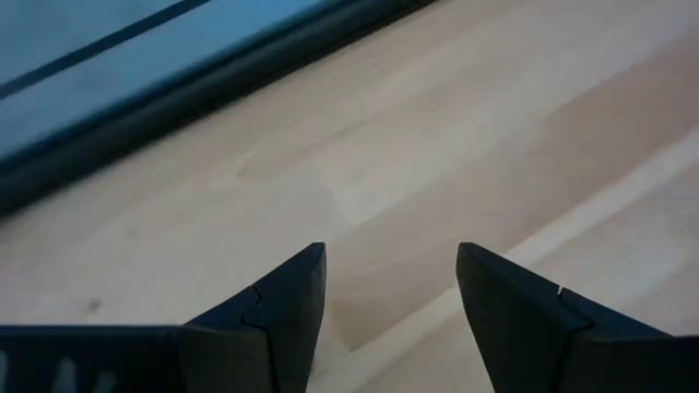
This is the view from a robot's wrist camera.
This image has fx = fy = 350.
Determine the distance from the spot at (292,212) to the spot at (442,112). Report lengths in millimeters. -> 101 mm
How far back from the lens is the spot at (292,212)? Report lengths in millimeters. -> 180 mm
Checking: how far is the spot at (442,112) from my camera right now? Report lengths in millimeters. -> 200 mm
